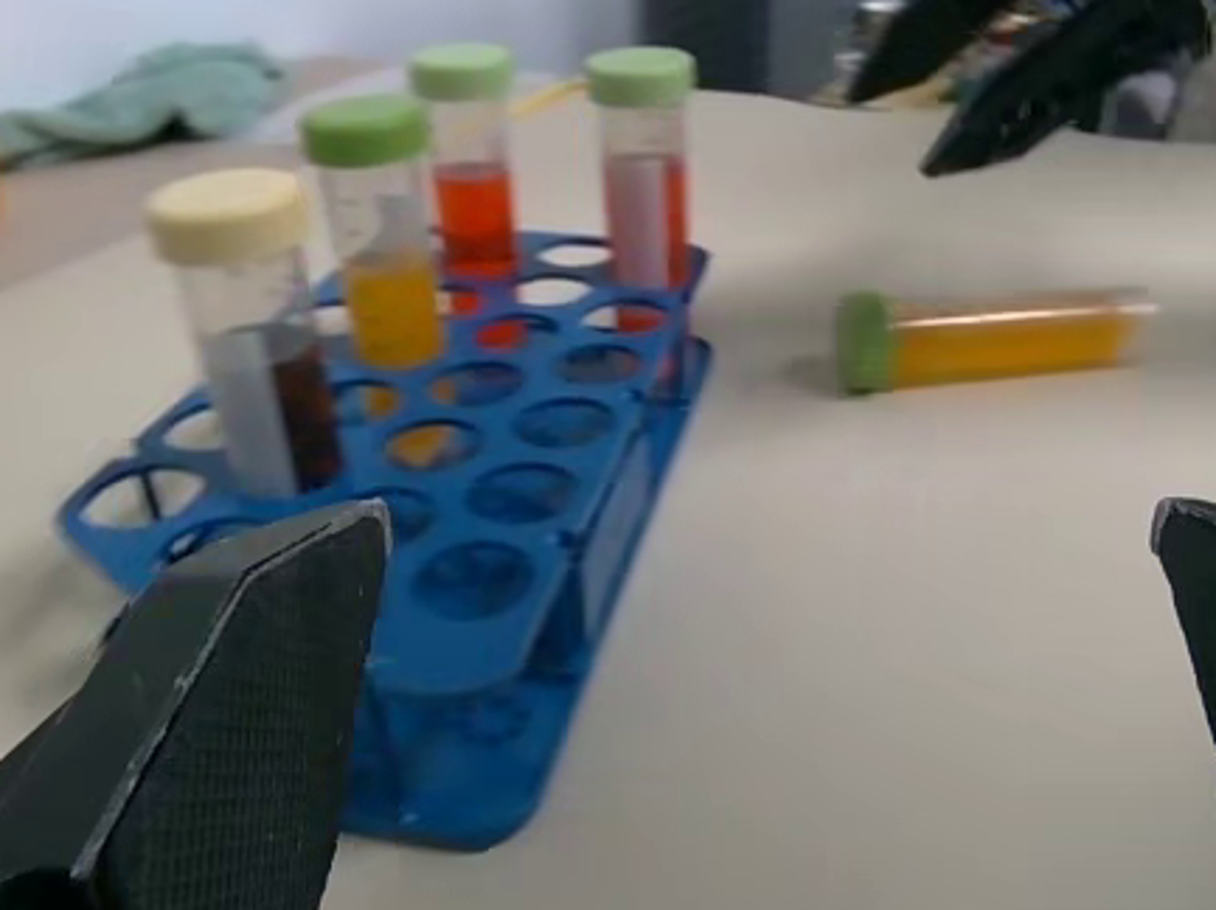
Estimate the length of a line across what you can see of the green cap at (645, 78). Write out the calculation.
True size ≈ 3.5 cm
Opposite edges: (588, 78), (695, 78)
Apparent size = 695 - 588 = 107 px
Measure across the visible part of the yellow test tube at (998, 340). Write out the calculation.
True size ≈ 11.5 cm
Opposite edges: (837, 343), (1135, 339)
Apparent size = √((1135 - 837)² + (343 - 339)²) = 298 px
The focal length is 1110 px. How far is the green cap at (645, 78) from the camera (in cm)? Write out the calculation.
Depth = focal length × true size / apparent size = 1110 × 3.5 / 107 = 36.3 cm
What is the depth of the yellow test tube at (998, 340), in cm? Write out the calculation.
Depth = focal length × true size / apparent size = 1110 × 11.5 / 298 = 42.8 cm
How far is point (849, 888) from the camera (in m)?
0.225
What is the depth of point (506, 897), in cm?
22.7
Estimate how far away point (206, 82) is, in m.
0.752
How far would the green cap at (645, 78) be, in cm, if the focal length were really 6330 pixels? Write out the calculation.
Depth = focal length × true size / apparent size = 6330 × 3.5 / 107 = 207.1 cm
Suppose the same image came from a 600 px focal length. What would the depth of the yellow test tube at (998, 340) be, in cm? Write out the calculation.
Depth = focal length × true size / apparent size = 600 × 11.5 / 298 = 23.2 cm
